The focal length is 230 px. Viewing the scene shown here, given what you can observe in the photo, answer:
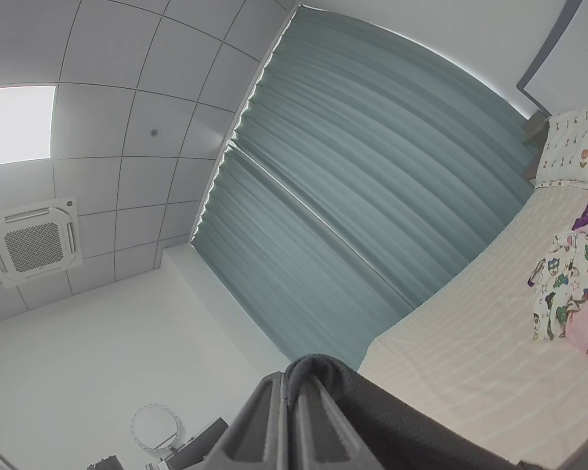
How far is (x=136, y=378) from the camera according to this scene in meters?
1.793

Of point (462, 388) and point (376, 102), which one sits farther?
point (376, 102)

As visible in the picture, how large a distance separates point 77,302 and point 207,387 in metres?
1.931

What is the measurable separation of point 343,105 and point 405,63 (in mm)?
621

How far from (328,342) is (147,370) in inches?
80.12

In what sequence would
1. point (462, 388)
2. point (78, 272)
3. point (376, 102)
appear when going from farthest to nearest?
point (78, 272), point (376, 102), point (462, 388)

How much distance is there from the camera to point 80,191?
152.6 centimetres

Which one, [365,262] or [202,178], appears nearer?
[365,262]

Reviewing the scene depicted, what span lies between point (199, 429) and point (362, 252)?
95.01 inches

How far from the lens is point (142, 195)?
6.954 feet

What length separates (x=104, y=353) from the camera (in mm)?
1788

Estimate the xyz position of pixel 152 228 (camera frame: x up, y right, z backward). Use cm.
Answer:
(10.5, -175.6, -253.2)

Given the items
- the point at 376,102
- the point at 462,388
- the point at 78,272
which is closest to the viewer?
the point at 462,388

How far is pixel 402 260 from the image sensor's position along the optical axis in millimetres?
1770

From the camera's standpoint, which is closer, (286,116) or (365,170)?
(365,170)

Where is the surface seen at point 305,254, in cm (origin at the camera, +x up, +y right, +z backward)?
(-19.5, 11.4, -224.6)

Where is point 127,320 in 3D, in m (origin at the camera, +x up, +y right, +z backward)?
(-1.003, -2.023, -2.219)

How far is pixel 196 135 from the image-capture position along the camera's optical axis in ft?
7.175

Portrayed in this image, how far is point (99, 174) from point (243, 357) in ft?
7.846

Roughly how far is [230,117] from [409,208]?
2048 millimetres

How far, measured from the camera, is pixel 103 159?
1558mm

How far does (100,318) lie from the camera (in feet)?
6.679

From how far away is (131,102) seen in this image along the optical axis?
1454 millimetres
